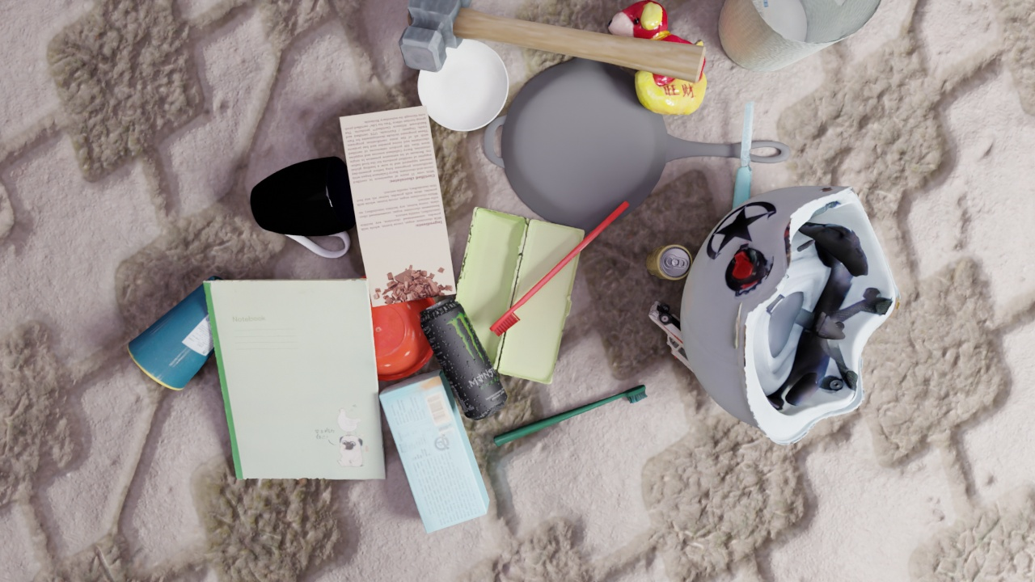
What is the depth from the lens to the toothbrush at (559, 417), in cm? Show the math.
Opposite edges: (494, 444), (645, 390)
Physical size across the view ≈ 19.0 cm
Size in pixels = √((645 − 494)² + (444 − 390)²) = 160 px
Focal length ≈ 740 px
Distance = focal length × physical size / size in pixels = 740 × 19.0 / 160 = 87.9 cm
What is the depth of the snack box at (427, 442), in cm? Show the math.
Opposite edges: (411, 378), (461, 523)
Physical size across the view ≈ 17.8 cm
Size in pixels = √((461 − 411)² + (523 − 378)²) = 153 px
Distance = focal length × physical size / size in pixels = 740 × 17.8 / 153 = 86.1 cm
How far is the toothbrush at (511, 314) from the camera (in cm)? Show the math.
Opposite edges: (627, 201), (494, 333)
Physical size across the view ≈ 21.4 cm
Size in pixels = √((627 − 494)² + (333 − 201)²) = 187 px
Distance = focal length × physical size / size in pixels = 740 × 21.4 / 187 = 84.7 cm
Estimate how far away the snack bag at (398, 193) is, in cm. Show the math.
Opposite edges: (381, 111), (412, 301)
Physical size across the view ≈ 21.6 cm
Size in pixels = √((412 − 381)² + (301 − 111)²) = 193 px
Distance = focal length × physical size / size in pixels = 740 × 21.6 / 193 = 82.8 cm
